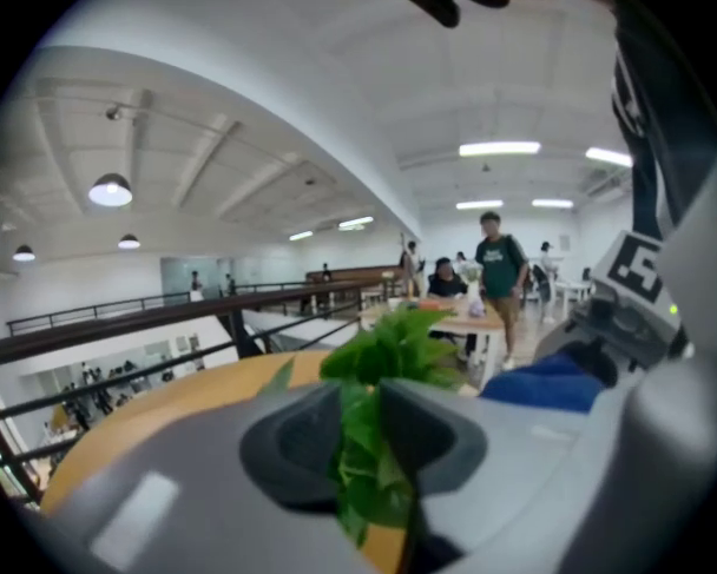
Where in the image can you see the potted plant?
(385,349)

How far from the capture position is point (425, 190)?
4590mm

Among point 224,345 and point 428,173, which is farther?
point 428,173

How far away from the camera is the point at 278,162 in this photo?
123.48 inches

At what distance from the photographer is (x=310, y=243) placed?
682.8 centimetres

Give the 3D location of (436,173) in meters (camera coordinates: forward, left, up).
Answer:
(3.737, -1.906, 2.781)

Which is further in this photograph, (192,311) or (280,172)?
(280,172)

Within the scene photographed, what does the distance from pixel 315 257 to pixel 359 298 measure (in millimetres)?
5350

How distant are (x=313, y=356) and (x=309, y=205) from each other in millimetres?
5538

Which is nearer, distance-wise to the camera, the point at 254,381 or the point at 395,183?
the point at 254,381

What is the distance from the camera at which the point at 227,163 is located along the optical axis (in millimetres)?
2811

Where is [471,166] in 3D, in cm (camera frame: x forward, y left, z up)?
(325.6, -257.9, 279.4)

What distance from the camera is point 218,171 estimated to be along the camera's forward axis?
9.802 feet

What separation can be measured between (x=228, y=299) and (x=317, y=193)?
4.661m

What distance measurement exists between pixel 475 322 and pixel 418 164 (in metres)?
3.760

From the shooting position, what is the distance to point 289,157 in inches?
118.85

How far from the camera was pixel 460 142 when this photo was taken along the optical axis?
8.751ft

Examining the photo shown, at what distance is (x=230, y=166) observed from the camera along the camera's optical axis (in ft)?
9.709

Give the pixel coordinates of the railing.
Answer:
(132, 318)
